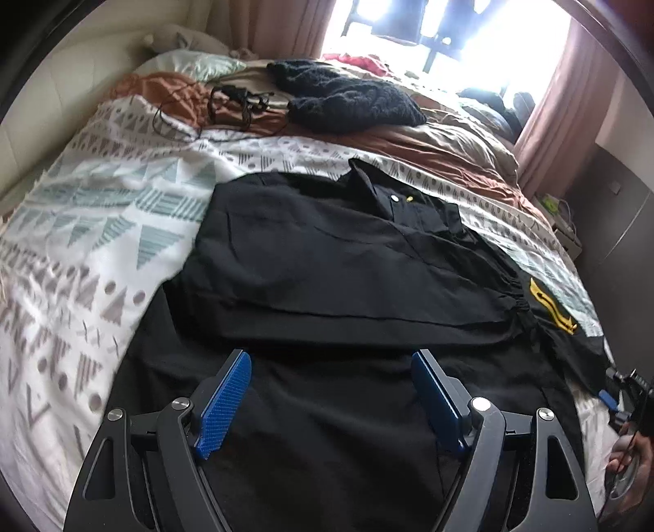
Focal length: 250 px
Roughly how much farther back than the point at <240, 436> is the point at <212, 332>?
Approximately 53 millimeters.
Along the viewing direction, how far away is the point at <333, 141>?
Approximately 536 millimeters.
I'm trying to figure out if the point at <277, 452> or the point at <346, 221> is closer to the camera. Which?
The point at <277, 452>.
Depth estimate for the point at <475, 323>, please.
Approximately 262 millimeters.
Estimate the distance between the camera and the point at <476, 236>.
Approximately 403 millimeters.
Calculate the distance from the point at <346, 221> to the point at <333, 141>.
Approximately 330 millimeters.
